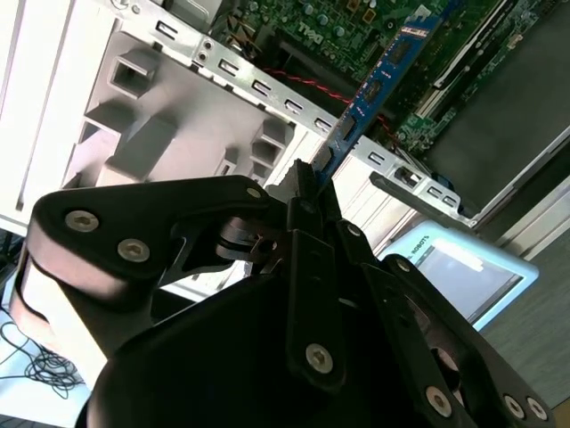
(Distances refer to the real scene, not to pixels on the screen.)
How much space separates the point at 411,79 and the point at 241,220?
0.279m

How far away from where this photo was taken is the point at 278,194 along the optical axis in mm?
135

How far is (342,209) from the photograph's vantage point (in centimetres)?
45.7

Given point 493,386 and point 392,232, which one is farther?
point 392,232

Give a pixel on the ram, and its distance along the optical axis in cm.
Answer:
(374,85), 14.7 cm

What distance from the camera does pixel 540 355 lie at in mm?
2122

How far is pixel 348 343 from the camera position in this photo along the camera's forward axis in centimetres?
8.3

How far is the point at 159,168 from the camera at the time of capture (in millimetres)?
411

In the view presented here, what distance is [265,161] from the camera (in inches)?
14.66

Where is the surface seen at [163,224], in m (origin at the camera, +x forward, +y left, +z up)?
(0.087, 0.030, -0.003)

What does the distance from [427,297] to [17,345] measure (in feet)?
6.710

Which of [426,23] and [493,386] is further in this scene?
[426,23]

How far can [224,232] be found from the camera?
11.1 cm

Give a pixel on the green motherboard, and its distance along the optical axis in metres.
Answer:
(337, 26), 0.328 metres

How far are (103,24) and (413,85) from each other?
299 mm

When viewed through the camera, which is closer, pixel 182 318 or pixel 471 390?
pixel 182 318

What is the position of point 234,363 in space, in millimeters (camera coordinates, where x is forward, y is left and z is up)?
(66, 9, -28)

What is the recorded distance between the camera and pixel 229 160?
1.265ft

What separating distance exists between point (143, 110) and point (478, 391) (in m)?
0.382
